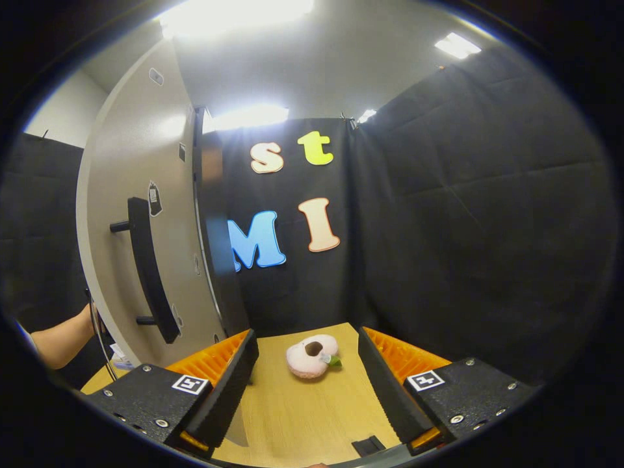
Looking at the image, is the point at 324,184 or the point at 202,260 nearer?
the point at 202,260

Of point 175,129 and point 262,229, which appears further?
point 262,229

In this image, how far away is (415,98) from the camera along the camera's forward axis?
719 mm

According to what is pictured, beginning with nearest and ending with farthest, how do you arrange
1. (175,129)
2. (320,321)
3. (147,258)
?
(147,258), (175,129), (320,321)

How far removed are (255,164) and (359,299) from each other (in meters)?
1.00

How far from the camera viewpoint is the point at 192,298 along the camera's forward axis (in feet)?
0.96

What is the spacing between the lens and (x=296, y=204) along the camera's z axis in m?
1.06

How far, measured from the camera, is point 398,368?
8.3 cm

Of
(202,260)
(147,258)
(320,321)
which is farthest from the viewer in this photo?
(320,321)

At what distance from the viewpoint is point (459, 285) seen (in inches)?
23.12

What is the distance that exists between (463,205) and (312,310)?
0.85 meters

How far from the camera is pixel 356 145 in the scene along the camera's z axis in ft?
3.70

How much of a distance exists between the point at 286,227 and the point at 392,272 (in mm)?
557

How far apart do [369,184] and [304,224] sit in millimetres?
414

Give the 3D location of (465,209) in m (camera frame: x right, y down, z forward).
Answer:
(0.542, -0.101, 0.588)

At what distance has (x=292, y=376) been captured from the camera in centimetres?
50.2

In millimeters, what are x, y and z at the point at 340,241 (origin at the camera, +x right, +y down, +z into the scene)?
(143, 43, 1043)

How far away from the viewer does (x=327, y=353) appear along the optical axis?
529mm

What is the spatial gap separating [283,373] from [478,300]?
709mm

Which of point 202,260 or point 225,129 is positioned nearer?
point 202,260

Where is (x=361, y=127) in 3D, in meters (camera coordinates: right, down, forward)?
(0.301, -0.730, 1.086)

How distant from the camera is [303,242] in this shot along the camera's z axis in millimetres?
1019

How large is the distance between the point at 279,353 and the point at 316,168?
3.449 feet
